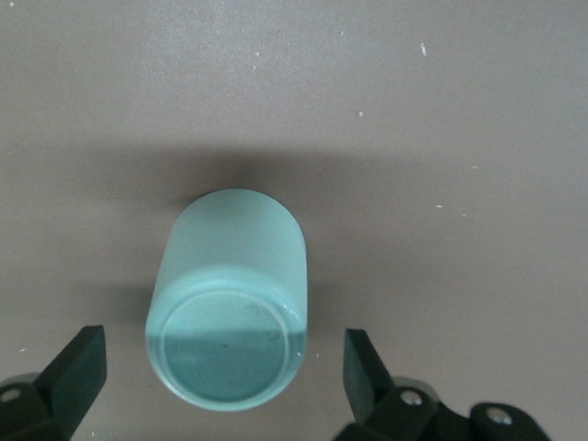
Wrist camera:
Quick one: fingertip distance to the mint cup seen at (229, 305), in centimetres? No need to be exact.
4 cm
